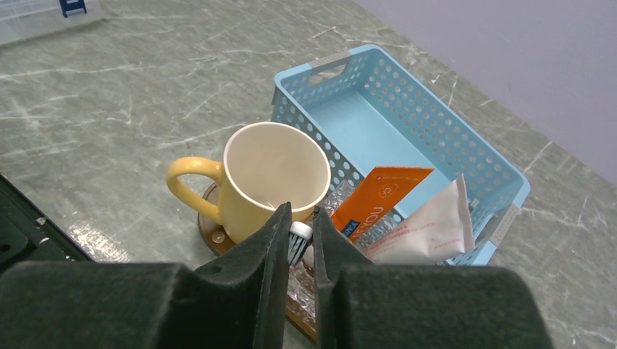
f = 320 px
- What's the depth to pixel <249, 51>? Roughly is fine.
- 50 centimeters from the camera.
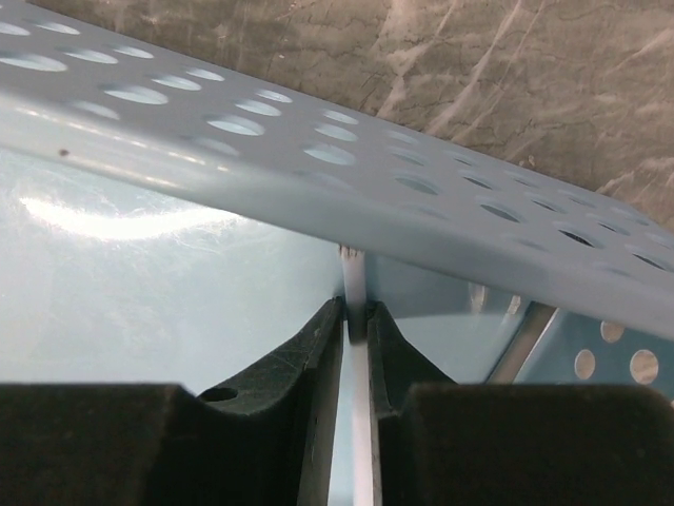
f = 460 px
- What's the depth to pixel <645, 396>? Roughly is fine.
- 3 centimeters from the camera.
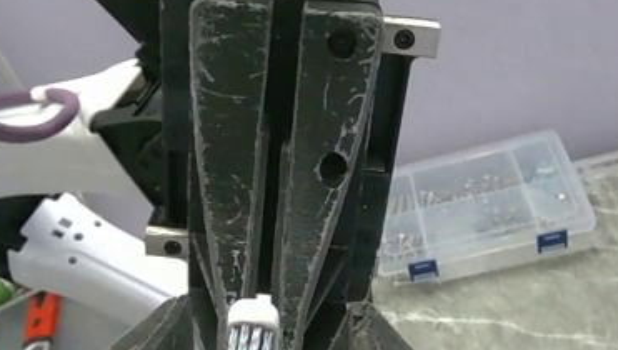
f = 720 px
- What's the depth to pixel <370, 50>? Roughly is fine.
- 19 centimeters from the camera.
